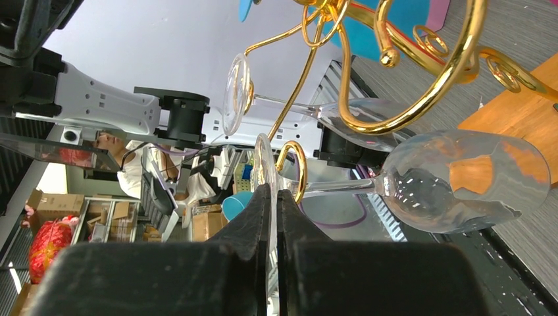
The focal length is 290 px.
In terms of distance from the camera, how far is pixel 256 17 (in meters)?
0.625

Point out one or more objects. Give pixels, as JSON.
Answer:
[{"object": "rack", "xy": [421, 99]}, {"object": "wine glass", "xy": [460, 178]}]

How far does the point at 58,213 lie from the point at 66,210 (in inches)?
3.20

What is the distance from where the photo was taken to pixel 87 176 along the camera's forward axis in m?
3.702

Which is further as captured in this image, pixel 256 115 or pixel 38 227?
pixel 38 227

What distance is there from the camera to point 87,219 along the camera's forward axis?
3453mm

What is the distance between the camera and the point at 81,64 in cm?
59.8

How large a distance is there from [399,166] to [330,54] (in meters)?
0.627

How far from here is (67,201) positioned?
3.399 meters

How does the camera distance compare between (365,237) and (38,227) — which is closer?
(365,237)

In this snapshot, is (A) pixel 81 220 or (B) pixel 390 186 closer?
(B) pixel 390 186

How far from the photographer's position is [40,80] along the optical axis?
25.5 cm

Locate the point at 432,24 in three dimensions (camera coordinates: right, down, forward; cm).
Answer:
(24.5, -21.6, 45.4)

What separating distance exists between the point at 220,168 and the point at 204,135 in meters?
0.975

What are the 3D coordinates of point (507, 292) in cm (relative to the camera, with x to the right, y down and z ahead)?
(26.7, 15.7, 33.2)

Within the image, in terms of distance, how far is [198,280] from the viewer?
3.1 cm

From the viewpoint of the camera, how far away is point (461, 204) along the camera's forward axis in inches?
6.24

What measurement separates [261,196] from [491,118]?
14.45 inches
